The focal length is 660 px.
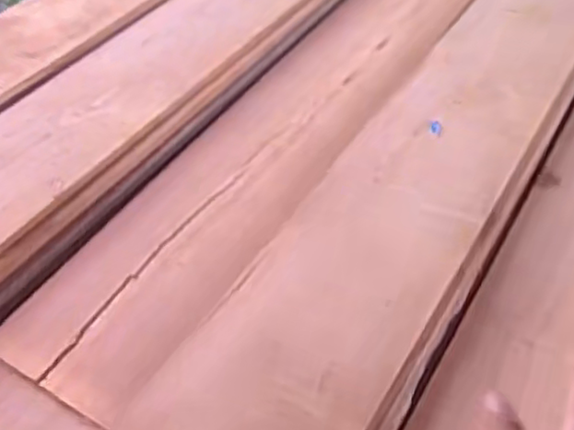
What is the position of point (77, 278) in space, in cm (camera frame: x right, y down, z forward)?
(-24.6, 7.4, 75.4)

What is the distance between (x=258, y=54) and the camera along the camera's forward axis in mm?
1017

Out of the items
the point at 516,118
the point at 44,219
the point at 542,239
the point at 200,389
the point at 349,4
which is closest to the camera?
the point at 200,389

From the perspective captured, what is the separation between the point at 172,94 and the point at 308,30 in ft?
1.05

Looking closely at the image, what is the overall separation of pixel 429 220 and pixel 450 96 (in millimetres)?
260

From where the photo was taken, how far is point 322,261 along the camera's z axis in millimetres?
745

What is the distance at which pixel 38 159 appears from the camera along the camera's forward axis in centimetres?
80.3

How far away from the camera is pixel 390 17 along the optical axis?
1142 millimetres

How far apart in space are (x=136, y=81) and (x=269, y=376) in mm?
464

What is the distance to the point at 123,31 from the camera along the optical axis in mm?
991

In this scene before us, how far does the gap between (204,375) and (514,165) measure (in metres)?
0.50

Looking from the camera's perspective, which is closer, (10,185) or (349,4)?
(10,185)

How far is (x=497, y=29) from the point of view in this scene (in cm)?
111.3

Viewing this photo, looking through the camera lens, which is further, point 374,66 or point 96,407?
point 374,66

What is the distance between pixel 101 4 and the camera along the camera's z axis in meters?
1.04

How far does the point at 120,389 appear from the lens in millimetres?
663

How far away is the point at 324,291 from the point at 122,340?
0.22 meters

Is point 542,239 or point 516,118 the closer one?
point 542,239

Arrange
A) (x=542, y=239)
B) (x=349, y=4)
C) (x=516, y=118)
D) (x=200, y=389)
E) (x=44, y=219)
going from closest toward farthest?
1. (x=200, y=389)
2. (x=44, y=219)
3. (x=542, y=239)
4. (x=516, y=118)
5. (x=349, y=4)

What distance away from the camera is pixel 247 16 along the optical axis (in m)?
1.05

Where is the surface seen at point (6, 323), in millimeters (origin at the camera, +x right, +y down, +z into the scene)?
(-313, 121, 711)

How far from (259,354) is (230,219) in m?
0.21

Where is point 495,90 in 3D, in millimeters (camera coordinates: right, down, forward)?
(304, -186, 1012)
